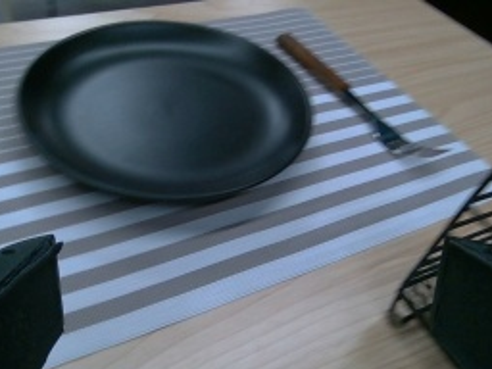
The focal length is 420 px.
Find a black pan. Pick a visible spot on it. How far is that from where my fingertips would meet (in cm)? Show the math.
Where the fingertips would meet: pixel (245, 258), depth ≈ 11.4 cm
Black pan: pixel (166, 112), depth ≈ 32.0 cm
Ahead = object depth - fingertip depth = 32.0 - 11.4 = 20.6 cm
Right of the fingertips ≈ -4.3 cm
Down from the fingertips ≈ -9.8 cm
Total distance = sqrt(ahead^2 + right^2 + down^2) = sqrt(20.6^2 + (-4.3)^2 + (-9.8)^2) = 23.2 cm
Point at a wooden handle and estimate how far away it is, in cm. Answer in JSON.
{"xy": [293, 47], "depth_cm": 39.2}
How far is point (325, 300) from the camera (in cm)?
23.6
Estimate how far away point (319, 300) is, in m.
0.236
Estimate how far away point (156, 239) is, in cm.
25.1
